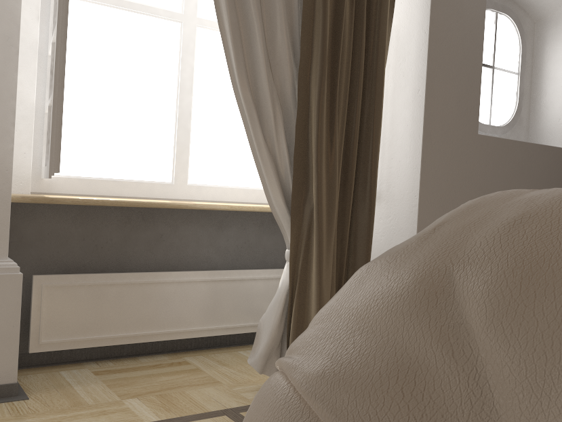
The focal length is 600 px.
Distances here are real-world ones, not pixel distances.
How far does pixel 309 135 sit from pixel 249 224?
36.9 inches

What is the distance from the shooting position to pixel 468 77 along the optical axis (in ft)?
10.1

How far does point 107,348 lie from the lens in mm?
3018

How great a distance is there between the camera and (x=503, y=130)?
362cm

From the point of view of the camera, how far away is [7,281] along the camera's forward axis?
7.73 feet

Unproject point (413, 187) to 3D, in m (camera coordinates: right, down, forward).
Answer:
(0.65, -0.12, 2.96)

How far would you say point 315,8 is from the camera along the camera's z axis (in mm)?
2649

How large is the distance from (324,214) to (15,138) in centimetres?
144

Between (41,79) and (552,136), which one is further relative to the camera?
(552,136)

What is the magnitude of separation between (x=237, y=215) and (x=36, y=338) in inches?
48.2

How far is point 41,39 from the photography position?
2865 mm

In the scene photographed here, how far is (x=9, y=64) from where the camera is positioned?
236 centimetres

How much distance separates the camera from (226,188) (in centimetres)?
348

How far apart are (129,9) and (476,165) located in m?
1.99

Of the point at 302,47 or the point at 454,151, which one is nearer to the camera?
the point at 302,47

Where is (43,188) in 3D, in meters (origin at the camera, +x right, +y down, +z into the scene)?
(-1.15, -0.11, 2.91)

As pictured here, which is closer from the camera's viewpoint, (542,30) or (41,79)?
(41,79)

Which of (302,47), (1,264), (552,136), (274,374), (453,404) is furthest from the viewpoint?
(552,136)

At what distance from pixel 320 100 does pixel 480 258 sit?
2.25 metres

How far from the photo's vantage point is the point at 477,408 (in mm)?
349

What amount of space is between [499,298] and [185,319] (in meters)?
2.88

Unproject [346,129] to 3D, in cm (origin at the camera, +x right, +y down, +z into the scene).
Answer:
(31, -39, 284)

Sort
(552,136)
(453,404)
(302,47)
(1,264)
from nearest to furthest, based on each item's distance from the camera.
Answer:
(453,404), (1,264), (302,47), (552,136)
